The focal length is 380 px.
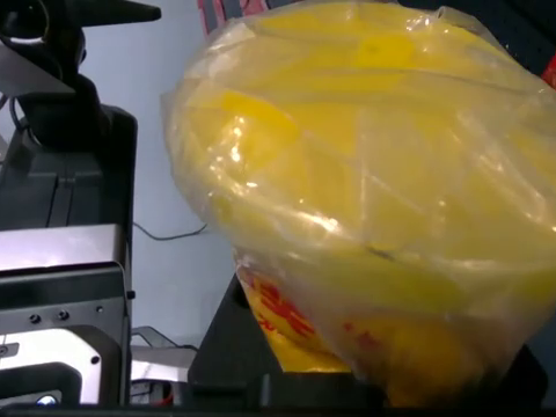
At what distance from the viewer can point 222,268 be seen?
1217 mm

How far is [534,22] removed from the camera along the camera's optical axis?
0.430 metres

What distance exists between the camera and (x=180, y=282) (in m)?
1.190

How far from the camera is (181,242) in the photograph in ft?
4.165

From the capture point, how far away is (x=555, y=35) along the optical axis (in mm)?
405

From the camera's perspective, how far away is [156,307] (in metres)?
1.147

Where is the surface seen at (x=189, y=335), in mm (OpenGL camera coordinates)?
(-248, -360, -1103)

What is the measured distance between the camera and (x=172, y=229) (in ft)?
4.228

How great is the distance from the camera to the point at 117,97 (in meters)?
1.653

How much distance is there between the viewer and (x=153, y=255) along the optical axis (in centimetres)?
124.5
